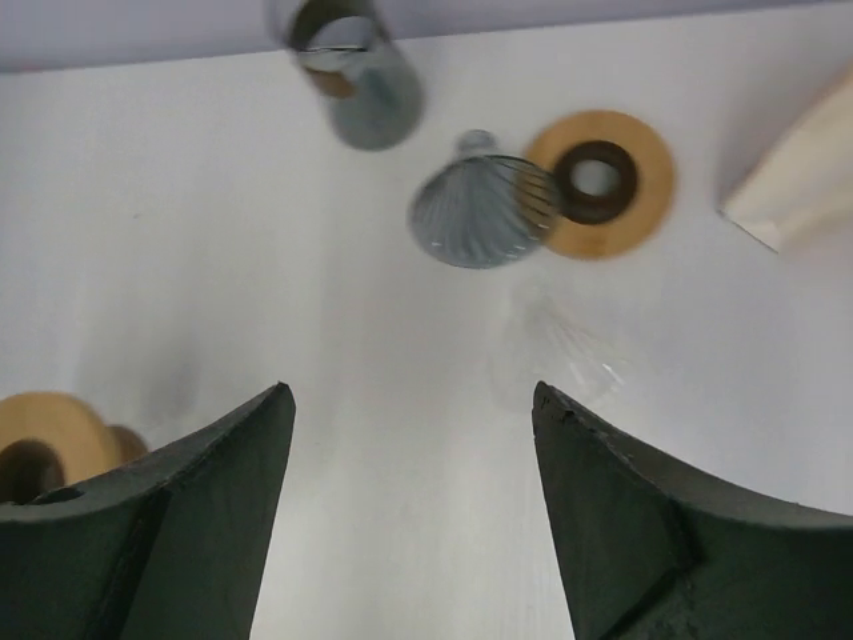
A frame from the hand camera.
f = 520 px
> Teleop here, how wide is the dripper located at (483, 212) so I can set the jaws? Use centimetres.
9.8 cm
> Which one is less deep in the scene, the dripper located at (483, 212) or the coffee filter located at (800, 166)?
The coffee filter
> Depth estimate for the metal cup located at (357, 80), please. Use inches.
14.7 in
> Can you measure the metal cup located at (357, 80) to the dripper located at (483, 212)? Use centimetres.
13.5 cm
